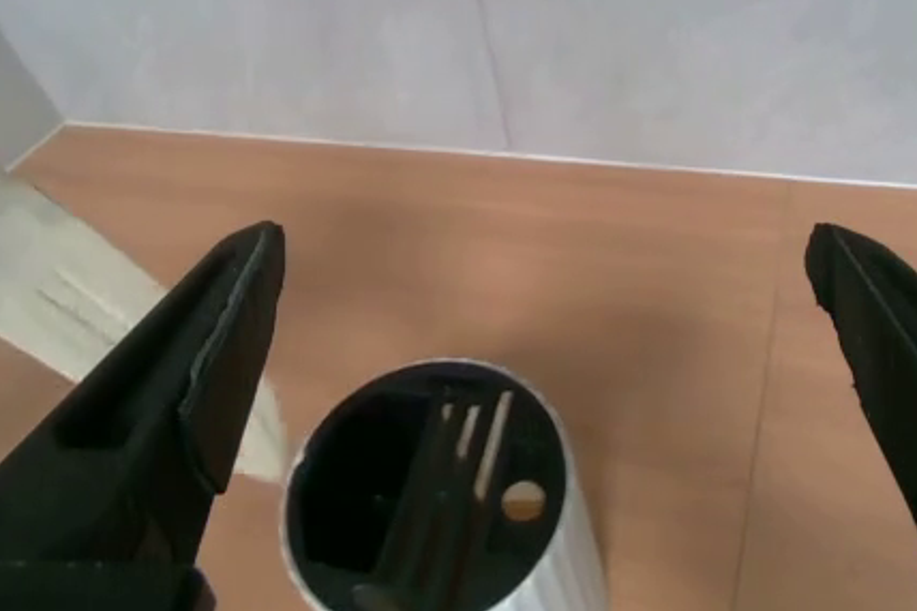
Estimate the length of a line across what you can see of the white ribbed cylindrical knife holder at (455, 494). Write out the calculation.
Physical span: about 14.0 cm
Edge pixels: (288, 494), (581, 494)
Span in the image = 581 - 288 = 293 px
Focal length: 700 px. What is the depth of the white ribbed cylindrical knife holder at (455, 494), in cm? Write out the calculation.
Distance = focal length * physical span / span in the image = 700 * 14.0 / 293 = 33.4 cm
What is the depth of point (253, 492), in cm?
60.0
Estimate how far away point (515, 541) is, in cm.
31.0
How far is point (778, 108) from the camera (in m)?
0.682
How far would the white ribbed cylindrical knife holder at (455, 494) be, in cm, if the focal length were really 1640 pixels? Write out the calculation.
Distance = focal length * physical span / span in the image = 1640 * 14.0 / 293 = 78.4 cm
